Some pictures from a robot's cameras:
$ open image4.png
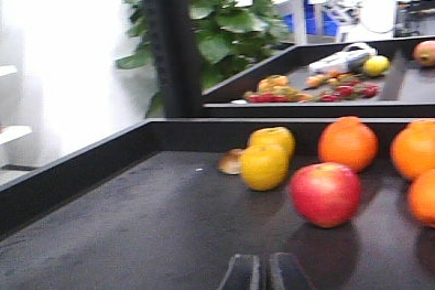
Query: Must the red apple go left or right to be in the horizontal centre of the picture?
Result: left
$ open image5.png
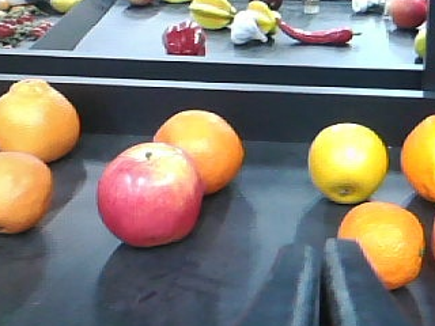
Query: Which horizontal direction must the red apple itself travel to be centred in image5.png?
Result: right
